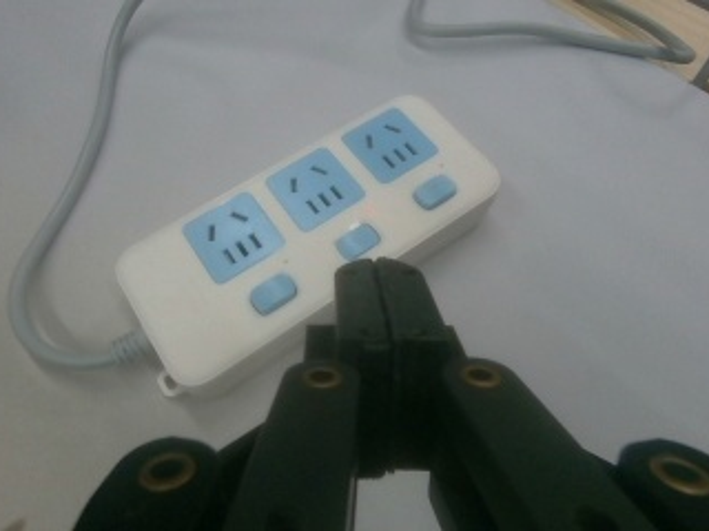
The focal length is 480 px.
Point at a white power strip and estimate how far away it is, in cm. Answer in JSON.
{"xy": [386, 189], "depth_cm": 21.5}
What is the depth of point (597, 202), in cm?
24.5
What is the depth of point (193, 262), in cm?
20.1
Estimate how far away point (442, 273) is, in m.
0.229
